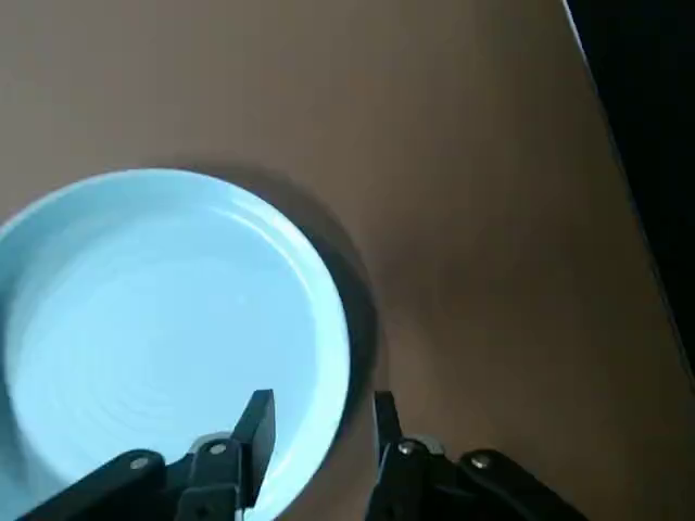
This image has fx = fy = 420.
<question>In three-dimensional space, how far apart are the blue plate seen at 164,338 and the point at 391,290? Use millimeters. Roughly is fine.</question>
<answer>122 millimetres</answer>
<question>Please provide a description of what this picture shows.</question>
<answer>A round plate rests on a plain brown surface, with the two black fingers of a gripper visible at the bottom edge.</answer>
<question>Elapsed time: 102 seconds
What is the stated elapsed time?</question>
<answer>102 seconds</answer>
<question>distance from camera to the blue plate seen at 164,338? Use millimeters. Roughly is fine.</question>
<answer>214 millimetres</answer>
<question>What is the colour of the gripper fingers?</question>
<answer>Black</answer>
